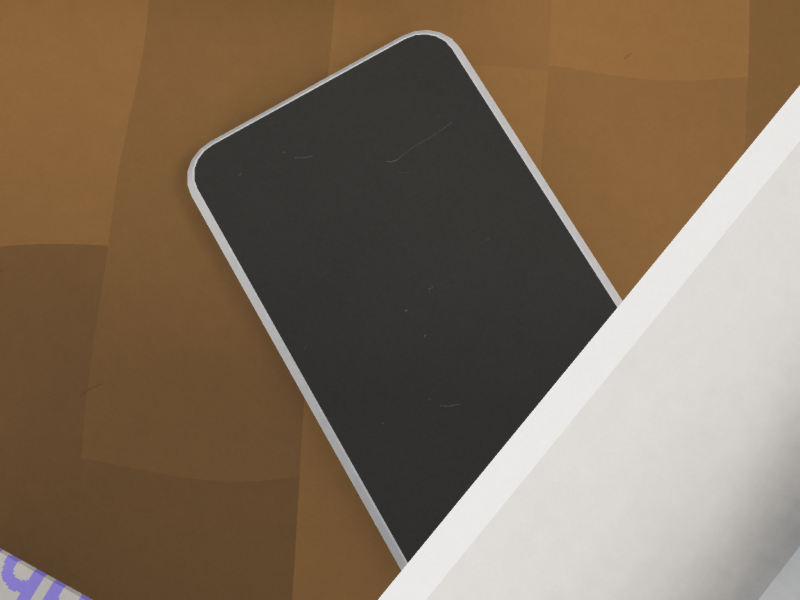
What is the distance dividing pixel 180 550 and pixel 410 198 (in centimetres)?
9.3

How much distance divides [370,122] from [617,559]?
0.21m

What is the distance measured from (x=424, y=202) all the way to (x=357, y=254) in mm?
19

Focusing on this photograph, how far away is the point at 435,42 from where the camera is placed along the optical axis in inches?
19.67

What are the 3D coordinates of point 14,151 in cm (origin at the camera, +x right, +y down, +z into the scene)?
(-9.1, -3.5, 51.4)

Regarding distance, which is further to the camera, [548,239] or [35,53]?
[35,53]

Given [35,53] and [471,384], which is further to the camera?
[35,53]

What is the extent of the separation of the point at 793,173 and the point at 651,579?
0.10 meters

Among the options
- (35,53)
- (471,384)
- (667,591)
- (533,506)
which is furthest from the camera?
(35,53)

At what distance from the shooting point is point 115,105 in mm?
515

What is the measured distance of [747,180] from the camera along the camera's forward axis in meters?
0.25

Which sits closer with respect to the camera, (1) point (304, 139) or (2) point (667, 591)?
(2) point (667, 591)

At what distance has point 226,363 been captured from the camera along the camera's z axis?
0.49 meters

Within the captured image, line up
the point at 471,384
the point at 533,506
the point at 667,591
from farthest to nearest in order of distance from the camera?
the point at 471,384 → the point at 667,591 → the point at 533,506

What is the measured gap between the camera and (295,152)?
494mm

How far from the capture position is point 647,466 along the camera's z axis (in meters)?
0.29

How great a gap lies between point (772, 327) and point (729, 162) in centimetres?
19.5

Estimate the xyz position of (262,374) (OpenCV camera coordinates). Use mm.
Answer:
(-31, 17, 485)

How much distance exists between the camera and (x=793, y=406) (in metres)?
0.35

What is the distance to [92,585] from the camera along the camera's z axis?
47.2 centimetres

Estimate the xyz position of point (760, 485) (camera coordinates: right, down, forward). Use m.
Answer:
(0.061, 0.031, 0.367)

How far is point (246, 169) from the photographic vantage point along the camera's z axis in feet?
1.62

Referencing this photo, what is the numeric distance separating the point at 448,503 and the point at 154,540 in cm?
6.6
